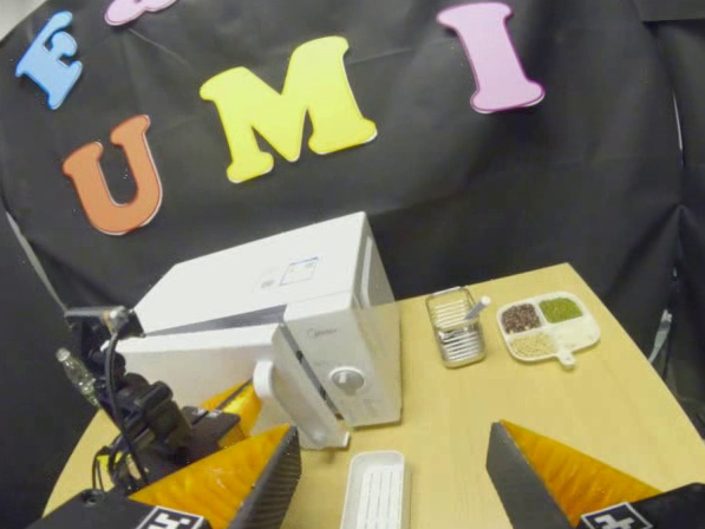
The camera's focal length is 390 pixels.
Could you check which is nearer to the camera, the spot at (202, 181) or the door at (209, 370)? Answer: the door at (209, 370)
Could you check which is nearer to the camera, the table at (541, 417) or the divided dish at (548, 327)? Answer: the table
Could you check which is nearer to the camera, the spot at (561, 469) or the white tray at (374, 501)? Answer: the spot at (561, 469)
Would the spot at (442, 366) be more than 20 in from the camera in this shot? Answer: yes
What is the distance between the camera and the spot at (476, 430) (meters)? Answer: It's 0.456 m away.
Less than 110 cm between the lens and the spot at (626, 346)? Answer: yes
